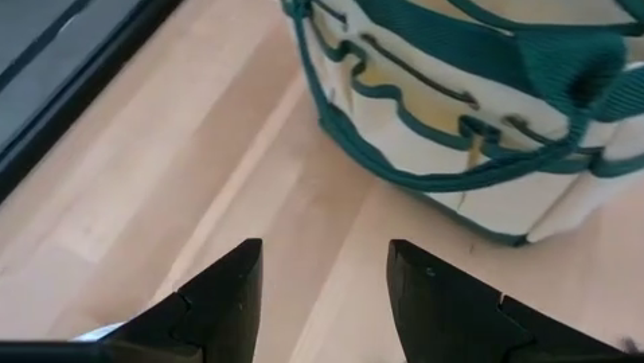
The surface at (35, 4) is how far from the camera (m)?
1.790 m
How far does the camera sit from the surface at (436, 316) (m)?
0.081 m
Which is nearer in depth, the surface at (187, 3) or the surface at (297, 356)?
the surface at (297, 356)
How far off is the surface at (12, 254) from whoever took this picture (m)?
0.282 m
